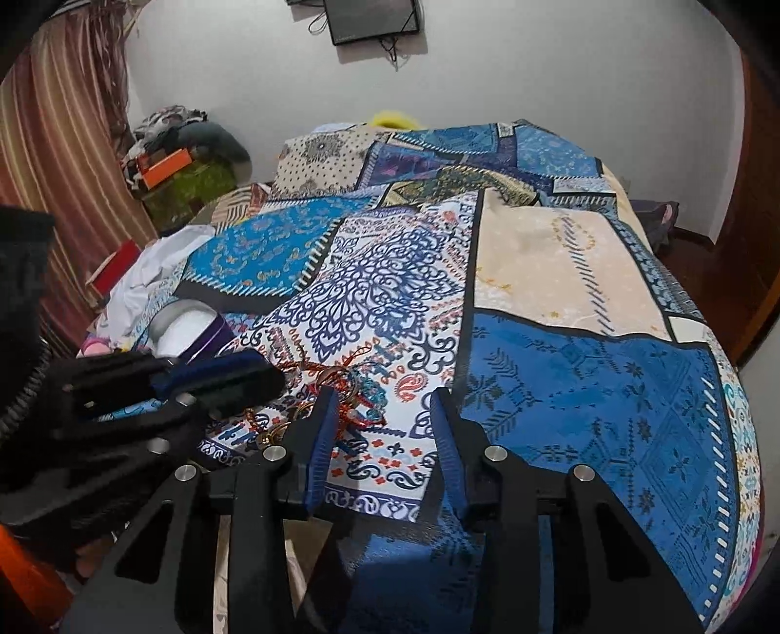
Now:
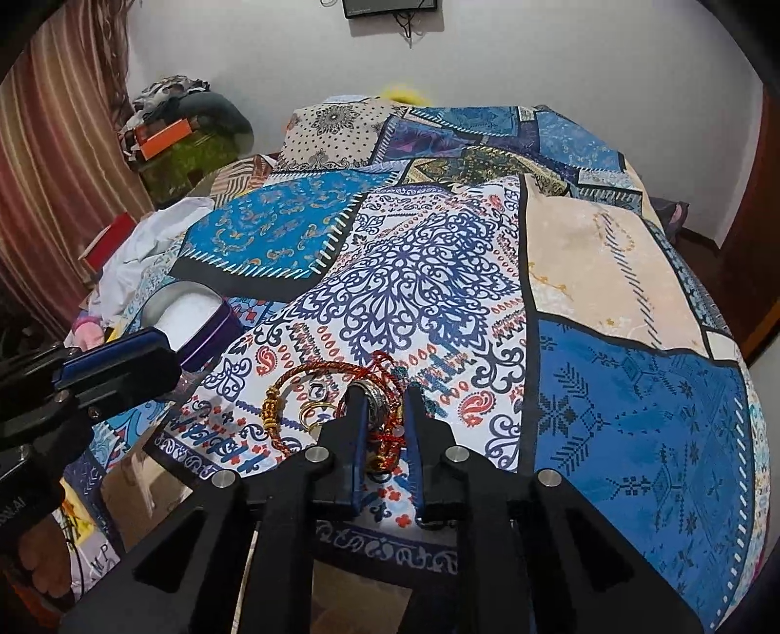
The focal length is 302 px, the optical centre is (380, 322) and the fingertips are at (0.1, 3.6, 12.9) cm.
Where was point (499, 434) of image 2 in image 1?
[428, 407]
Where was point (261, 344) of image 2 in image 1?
[245, 345]
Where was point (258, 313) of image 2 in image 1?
[248, 326]
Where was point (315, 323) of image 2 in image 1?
[287, 326]
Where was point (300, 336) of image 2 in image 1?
[275, 337]
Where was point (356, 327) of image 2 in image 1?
[318, 327]
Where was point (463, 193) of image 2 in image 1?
[423, 212]
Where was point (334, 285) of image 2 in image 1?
[303, 296]
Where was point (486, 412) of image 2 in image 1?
[419, 390]
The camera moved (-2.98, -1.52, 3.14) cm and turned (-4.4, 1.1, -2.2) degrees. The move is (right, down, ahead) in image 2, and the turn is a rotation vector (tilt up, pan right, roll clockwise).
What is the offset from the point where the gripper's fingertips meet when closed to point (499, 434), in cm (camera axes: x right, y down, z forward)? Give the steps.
Match in image 1: (428, 407)
Lens distortion: too large to triangulate
Depth ~ 11.0 cm
Right of the camera ~ 4.8 cm
Down from the camera ~ 4.5 cm
Offset = (right, down, depth) - fingertips = (4.8, 4.5, 11.0) - (0.1, 3.6, 12.9) = (4.7, 0.9, -1.9) cm
Is that point where the fingertips would close? maybe
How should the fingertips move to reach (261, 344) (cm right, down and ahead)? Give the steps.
Match in image 1: (245, 345)
Lens distortion: small
Corrected for the turn = (245, 345) rotated by (4.4, -1.1, 2.2) degrees = (238, 317)
Shift in y = 317 - 344 = -27 px
Pixels from centre = 317 - 322 = -5 px
Depth = (focal length * move down - pixels from centre * move ahead) / shift = (302 * (-1.52) - (-5) * 3.14) / (-27) = (-459.04 - (-15.7)) / (-27) = -443.34 / (-27) = 16.4 cm
Right of the camera ~ -6.9 cm
Down from the camera ~ 1.2 cm
Offset = (right, down, depth) - fingertips = (-6.9, 1.2, 16.4) - (0.1, 3.6, 12.9) = (-7.0, -2.4, 3.5) cm
Is that point where the fingertips would close? no
